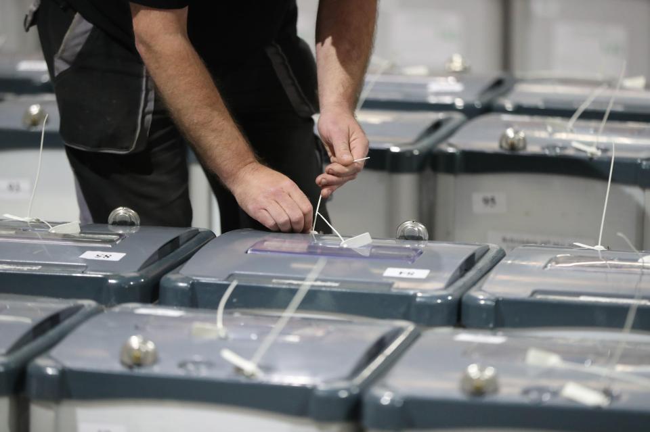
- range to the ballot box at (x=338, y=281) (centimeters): 226.7
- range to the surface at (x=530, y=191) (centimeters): 314.8
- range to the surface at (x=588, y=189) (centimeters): 308.9
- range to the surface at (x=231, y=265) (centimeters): 234.9
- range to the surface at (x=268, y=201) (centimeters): 257.7
